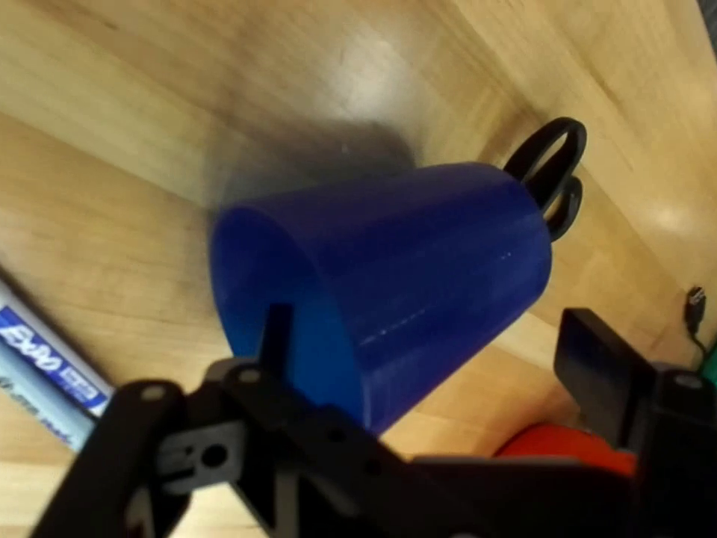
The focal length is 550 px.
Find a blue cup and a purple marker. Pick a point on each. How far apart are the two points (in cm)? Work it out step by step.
Blue cup: at (434, 255), depth ≈ 15.3 cm
Purple marker: at (39, 347), depth ≈ 15.8 cm
Offset across the image ≈ 11.6 cm
Depth offset = 15.8 - 15.3 = 0.5 cm
Straight-line distance = sqrt(offset across the image^2 + depth offset^2) = sqrt(11.6^2 + 0.5^2) = 11.6 cm
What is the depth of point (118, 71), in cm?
14.6
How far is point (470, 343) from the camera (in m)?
0.166
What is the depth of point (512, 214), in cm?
18.0
